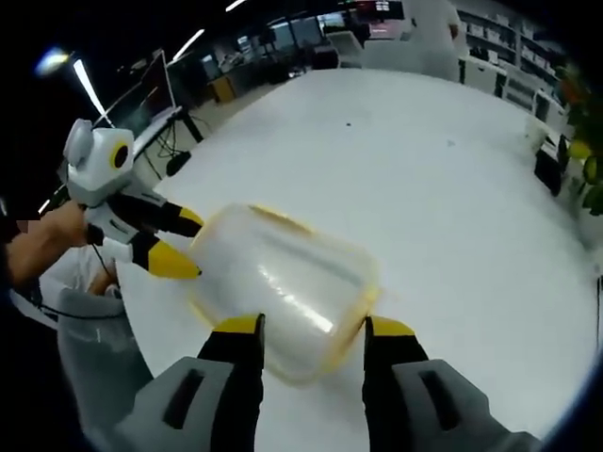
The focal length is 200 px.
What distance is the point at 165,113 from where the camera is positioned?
49.5 centimetres

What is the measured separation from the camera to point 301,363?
0.156m

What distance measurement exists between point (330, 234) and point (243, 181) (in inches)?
7.96

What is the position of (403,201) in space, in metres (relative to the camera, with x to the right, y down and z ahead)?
(0.119, -0.035, 0.233)

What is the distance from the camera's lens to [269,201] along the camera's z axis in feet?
0.960

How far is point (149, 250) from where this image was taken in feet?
0.403

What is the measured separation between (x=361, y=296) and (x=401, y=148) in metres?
0.252

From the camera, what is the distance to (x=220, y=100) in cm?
391.6

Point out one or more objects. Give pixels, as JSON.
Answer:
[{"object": "container", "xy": [278, 286]}]

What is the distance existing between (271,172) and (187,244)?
0.631ft

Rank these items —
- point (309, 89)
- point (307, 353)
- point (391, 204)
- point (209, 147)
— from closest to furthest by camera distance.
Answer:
point (307, 353), point (391, 204), point (209, 147), point (309, 89)

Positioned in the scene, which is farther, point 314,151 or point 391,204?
point 314,151

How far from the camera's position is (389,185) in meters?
0.253

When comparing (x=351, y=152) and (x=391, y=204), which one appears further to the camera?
(x=351, y=152)

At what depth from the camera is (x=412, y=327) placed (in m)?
0.154

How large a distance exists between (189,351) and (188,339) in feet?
0.057

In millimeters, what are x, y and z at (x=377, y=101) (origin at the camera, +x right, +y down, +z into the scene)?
(174, -329, 416)

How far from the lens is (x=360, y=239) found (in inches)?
8.70
